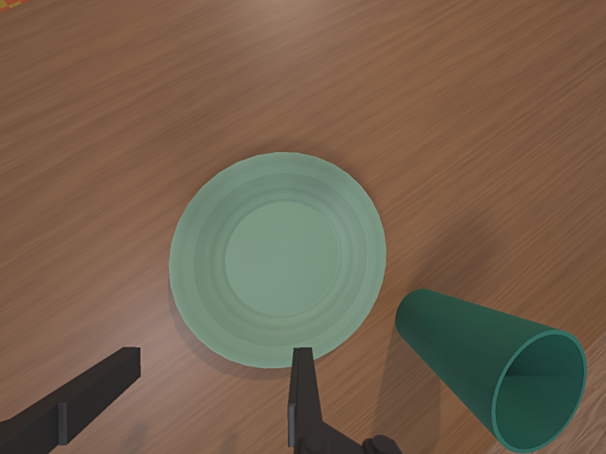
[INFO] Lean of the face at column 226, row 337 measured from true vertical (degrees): 62
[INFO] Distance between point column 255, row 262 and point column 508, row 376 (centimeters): 23.0
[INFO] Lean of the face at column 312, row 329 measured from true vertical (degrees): 62
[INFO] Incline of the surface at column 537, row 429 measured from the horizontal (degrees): 83
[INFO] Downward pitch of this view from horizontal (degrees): 73
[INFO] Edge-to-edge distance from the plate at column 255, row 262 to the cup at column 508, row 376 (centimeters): 4.2
